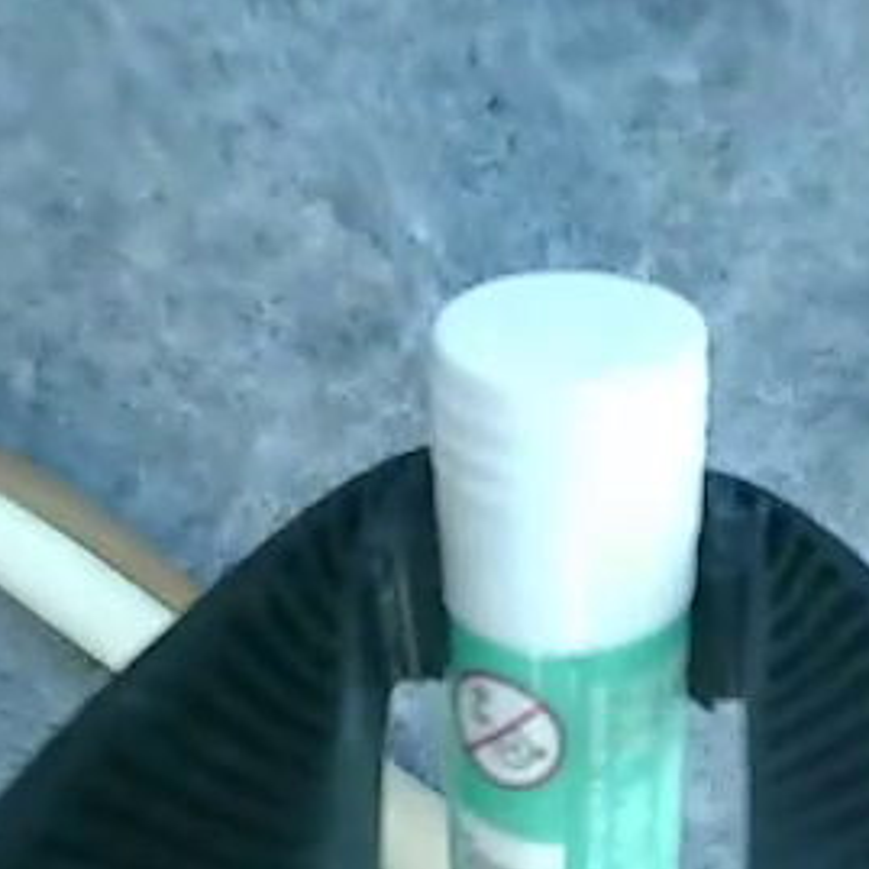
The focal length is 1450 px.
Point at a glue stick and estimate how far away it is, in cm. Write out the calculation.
Location: (570, 389)
Edges: (453, 634), (686, 634)
Size in pixels = 686 - 453 = 233 px
True size: about 1.9 cm
Distance = focal length * true size / size in pixels = 1450 * 1.9 / 233 = 11.8 cm
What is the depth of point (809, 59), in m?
0.165
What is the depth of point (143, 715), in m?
0.093
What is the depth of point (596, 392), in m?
0.108
